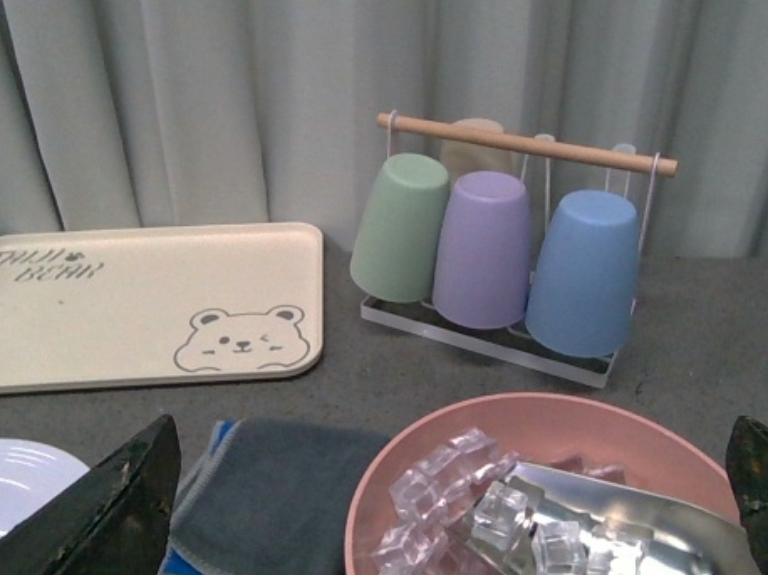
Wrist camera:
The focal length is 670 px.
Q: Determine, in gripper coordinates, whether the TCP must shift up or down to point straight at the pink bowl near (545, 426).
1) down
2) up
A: 1
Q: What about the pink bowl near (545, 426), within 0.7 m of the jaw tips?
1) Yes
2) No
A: 1
